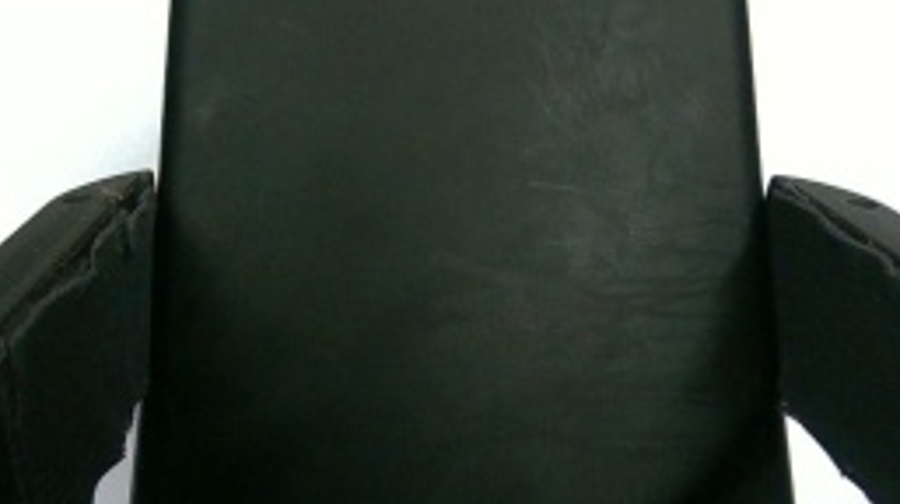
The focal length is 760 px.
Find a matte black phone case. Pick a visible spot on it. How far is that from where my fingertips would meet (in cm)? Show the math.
Where the fingertips would meet: at (450, 244), depth ≈ 11.4 cm
Matte black phone case: at (464, 421), depth ≈ 8.0 cm
Ahead = object depth - fingertip depth = 8.0 - 11.4 = -3.4 cm
Right of the fingertips ≈ -0.1 cm
Down from the fingertips ≈ 1.7 cm
Total distance = √(ahead² + right² + down²) = √((-3.4)² + (-0.1)² + 1.7²) = 3.8 cm
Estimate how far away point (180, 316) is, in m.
0.08
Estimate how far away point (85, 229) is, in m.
0.08
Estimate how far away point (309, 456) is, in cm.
7.9
